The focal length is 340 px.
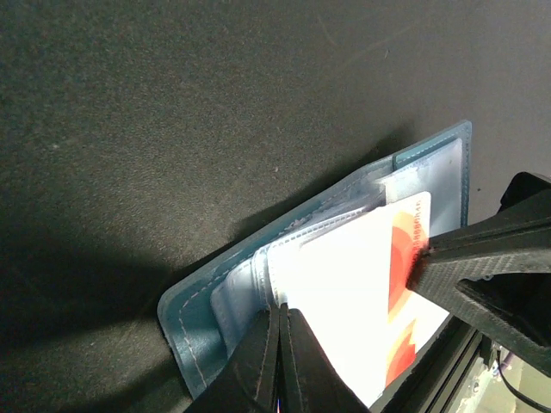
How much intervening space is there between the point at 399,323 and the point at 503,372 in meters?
0.396

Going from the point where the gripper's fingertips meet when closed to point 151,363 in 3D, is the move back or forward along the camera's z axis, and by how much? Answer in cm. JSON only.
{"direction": "back", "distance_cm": 1.8}

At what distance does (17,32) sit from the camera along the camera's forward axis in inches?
2.05

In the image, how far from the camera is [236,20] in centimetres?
8.0

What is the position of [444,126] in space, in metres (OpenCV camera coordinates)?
(0.091, -0.045, 0.182)

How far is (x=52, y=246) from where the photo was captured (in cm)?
6.0

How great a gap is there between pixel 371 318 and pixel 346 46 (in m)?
0.094

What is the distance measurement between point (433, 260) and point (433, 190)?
3.5cm

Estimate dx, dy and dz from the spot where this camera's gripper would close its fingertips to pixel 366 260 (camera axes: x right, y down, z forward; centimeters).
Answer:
(2.9, -1.6, 1.5)

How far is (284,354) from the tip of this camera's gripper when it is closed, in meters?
0.027

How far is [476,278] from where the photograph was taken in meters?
0.120

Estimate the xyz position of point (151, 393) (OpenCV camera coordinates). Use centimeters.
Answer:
(-3.0, 4.4, 7.9)

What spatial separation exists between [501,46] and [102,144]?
0.897 ft

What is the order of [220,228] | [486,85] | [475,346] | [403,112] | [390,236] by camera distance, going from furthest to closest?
[475,346], [486,85], [403,112], [390,236], [220,228]

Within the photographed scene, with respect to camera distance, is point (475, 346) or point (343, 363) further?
point (475, 346)

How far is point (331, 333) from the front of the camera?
0.357 feet

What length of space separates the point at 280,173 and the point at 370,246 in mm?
39

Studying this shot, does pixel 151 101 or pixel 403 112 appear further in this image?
pixel 403 112

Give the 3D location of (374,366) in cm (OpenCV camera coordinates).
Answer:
(3.8, 6.1, 13.0)

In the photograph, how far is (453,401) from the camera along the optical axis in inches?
11.54

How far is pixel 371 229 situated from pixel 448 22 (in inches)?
4.94

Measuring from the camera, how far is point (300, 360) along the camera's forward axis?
6.4 cm

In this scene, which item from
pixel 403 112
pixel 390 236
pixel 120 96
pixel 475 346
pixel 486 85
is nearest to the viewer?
pixel 120 96

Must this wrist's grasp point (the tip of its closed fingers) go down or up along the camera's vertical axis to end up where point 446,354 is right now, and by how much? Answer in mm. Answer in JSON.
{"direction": "down", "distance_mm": 85}

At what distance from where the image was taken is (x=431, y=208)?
0.145 m

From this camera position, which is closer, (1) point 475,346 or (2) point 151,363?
(2) point 151,363

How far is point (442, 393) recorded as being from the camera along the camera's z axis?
0.877 ft
